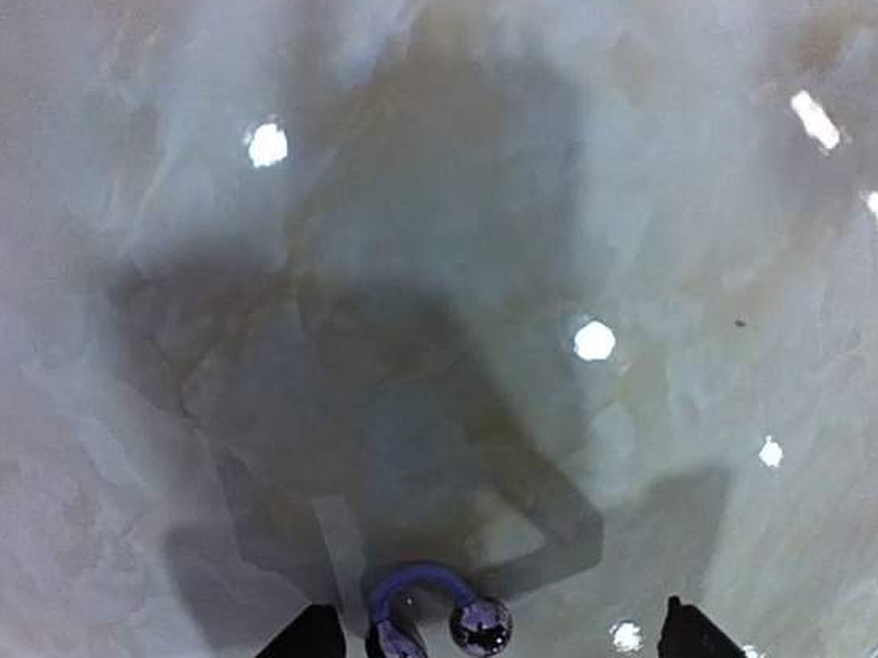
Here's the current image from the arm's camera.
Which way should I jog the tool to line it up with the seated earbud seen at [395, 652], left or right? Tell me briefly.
Left, judging by the image.

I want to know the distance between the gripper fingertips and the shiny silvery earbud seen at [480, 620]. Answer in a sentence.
It measures 0.6 centimetres.

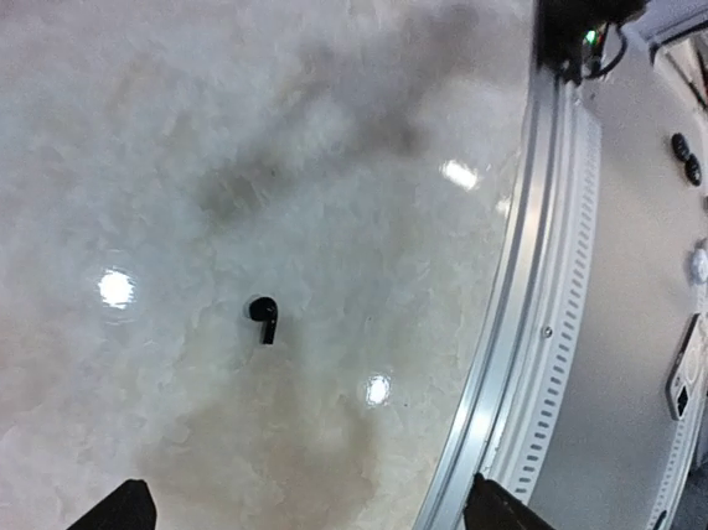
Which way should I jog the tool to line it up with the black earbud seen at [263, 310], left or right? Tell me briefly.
Left, judging by the image.

